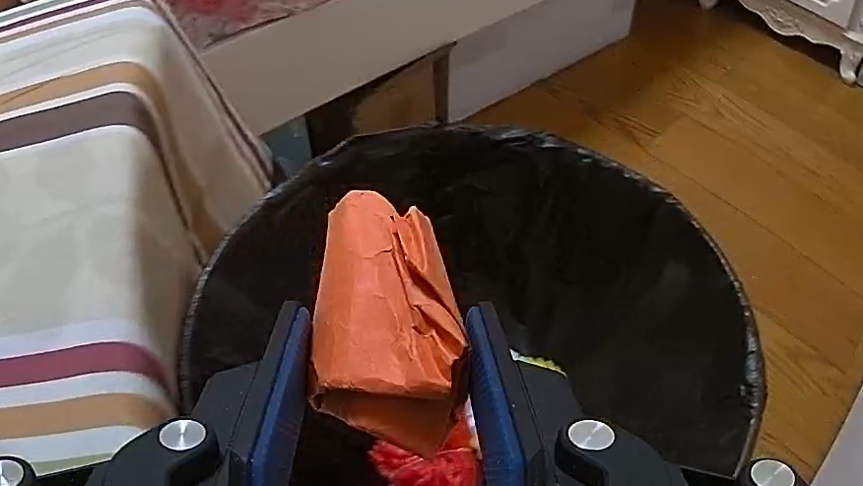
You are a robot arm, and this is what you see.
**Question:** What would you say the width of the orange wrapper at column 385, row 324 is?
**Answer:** 2.8cm.

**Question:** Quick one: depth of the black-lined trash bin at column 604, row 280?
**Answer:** 34.7cm.

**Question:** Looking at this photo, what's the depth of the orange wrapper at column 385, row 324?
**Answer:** 10.8cm.

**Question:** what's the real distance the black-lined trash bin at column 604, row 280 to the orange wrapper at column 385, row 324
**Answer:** 27.5cm.

